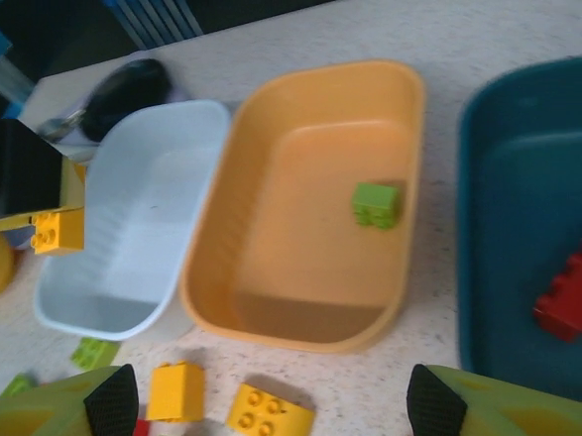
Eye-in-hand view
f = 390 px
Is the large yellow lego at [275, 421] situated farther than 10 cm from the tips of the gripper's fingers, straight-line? yep
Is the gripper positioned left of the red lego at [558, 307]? yep
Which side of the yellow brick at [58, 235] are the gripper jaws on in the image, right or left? right
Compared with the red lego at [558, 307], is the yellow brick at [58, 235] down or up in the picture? up
